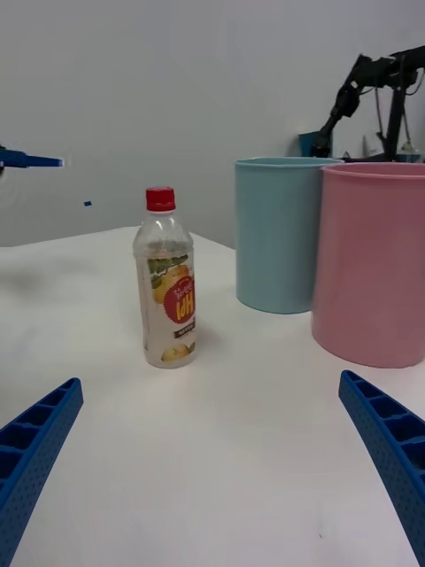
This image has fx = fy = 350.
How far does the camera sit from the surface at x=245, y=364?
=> 42.8 cm.
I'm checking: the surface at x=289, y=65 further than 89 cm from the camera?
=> Yes.
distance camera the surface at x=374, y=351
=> 40.6 cm.
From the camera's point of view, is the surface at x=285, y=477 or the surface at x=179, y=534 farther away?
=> The surface at x=285, y=477.
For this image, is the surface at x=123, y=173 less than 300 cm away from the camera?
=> Yes.
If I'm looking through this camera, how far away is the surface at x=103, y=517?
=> 25.6 cm.
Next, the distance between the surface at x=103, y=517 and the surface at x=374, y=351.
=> 32.7 cm.
